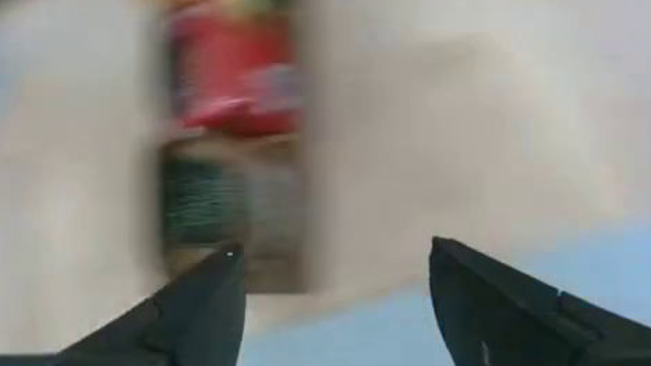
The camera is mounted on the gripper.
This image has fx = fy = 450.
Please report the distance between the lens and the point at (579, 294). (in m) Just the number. 0.231
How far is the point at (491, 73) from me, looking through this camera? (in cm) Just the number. 26.3
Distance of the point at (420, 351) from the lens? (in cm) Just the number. 24.0
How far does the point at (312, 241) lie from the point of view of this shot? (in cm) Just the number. 26.4
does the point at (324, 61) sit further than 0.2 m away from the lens Yes
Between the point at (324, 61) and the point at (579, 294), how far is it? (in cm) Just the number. 19.0
